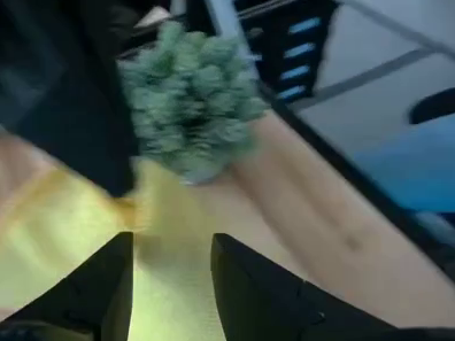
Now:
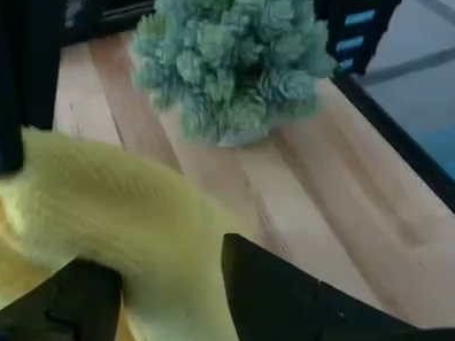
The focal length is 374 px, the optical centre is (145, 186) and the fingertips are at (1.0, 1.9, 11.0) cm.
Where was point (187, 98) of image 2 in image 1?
[146, 150]
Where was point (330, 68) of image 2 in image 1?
[263, 110]
